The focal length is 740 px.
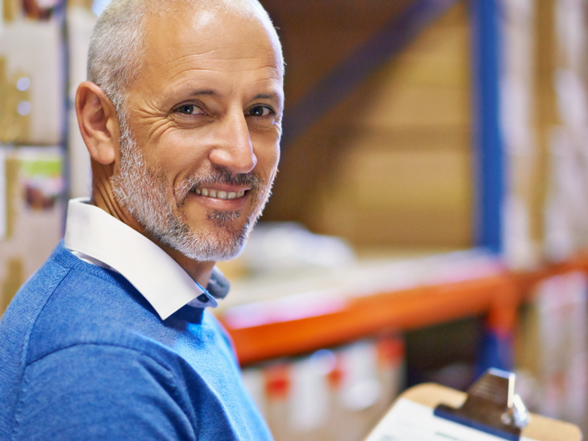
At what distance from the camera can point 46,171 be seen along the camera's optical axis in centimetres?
174

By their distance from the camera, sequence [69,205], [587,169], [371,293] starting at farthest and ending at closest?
1. [587,169]
2. [371,293]
3. [69,205]

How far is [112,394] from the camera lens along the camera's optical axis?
932mm

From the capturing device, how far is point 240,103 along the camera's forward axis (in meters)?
1.18

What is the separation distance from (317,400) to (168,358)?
5.56ft

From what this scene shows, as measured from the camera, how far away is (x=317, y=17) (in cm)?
418

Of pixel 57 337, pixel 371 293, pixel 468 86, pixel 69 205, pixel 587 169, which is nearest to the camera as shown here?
pixel 57 337

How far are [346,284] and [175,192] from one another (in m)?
1.84

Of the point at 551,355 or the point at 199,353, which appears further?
the point at 551,355

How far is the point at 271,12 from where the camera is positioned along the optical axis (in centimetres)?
420

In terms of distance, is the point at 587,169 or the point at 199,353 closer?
the point at 199,353

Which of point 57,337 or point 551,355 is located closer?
point 57,337

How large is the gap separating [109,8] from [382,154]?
113 inches

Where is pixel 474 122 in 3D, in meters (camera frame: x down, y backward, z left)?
(-0.49, -3.75, -0.90)

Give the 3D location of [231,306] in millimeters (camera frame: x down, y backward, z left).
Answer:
(269, -2317, 196)

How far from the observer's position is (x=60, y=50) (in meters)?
1.77

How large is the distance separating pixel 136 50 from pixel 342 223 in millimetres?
3062

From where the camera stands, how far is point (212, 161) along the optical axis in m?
1.18

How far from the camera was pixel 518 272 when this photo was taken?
153 inches

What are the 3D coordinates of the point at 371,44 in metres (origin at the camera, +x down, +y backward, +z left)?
(-0.96, -4.12, -0.42)

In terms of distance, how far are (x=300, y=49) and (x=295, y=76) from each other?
154 mm

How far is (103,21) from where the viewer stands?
1.22 meters

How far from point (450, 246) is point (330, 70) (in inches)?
46.8
